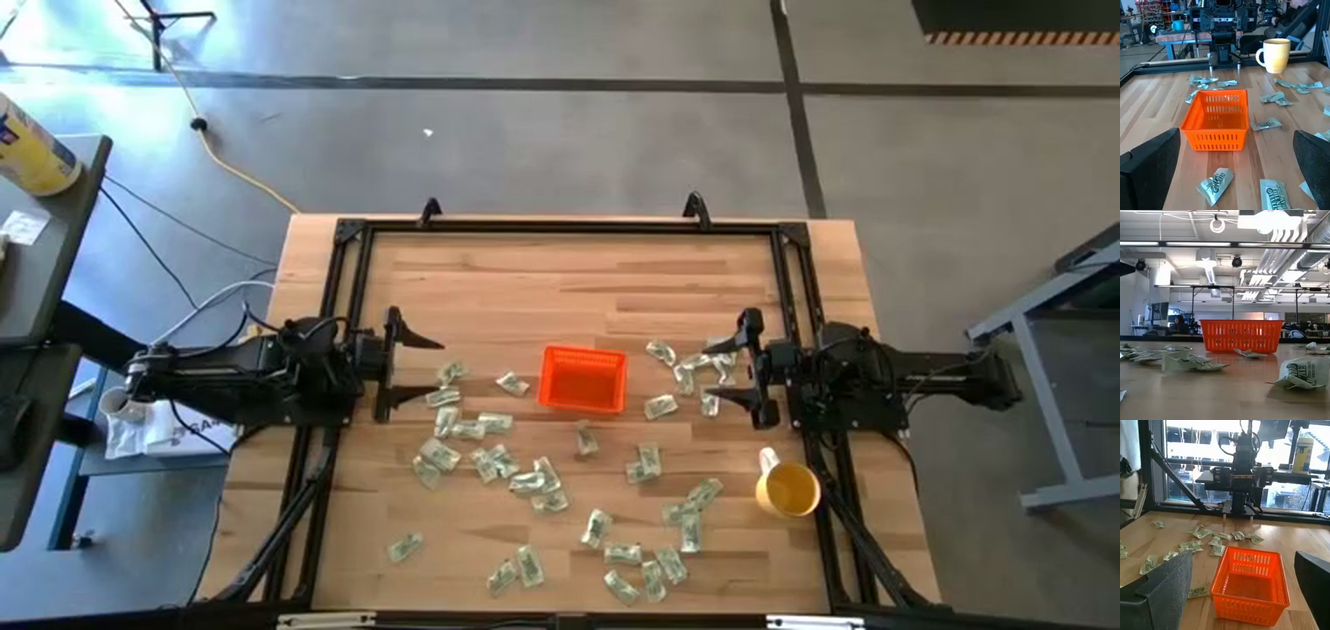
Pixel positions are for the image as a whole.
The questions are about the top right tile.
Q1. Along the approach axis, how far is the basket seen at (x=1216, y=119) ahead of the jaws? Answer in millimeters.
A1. 301 millimeters.

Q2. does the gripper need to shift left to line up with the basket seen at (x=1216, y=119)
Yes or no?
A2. Yes.

